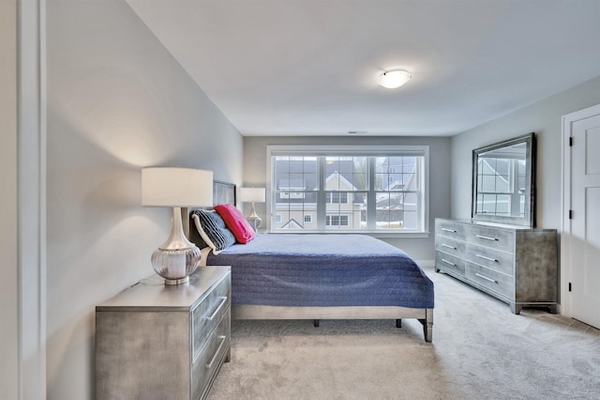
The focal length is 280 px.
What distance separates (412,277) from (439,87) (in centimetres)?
187

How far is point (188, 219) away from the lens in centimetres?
258

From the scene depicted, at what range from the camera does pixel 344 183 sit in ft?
16.8

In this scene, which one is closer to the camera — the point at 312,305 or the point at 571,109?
the point at 312,305

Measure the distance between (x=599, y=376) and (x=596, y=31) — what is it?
2297 mm

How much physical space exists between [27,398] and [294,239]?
8.12 ft

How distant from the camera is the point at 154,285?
1.63m

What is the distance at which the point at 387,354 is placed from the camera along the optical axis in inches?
85.5

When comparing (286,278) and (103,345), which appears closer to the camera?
(103,345)

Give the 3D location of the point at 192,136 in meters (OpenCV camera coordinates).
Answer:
(-0.99, -0.59, 2.61)

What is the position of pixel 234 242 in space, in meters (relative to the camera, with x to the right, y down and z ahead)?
(-0.67, 0.44, 2.87)

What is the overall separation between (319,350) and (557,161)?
3.18m

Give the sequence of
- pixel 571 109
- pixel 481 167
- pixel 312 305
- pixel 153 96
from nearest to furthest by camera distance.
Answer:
1. pixel 153 96
2. pixel 312 305
3. pixel 571 109
4. pixel 481 167

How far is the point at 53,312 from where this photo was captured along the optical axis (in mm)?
1146

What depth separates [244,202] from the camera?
4.54m

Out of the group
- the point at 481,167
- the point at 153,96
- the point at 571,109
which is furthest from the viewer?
the point at 481,167

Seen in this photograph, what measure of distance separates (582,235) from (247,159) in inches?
174

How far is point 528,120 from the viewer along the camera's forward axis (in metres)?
3.39

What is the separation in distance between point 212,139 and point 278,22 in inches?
68.3

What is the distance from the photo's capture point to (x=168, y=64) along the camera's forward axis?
6.93 feet

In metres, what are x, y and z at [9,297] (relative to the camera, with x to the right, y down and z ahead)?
(-1.04, 0.35, 1.00)

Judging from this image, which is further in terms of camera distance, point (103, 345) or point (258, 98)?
point (258, 98)

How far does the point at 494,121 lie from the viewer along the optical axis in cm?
396
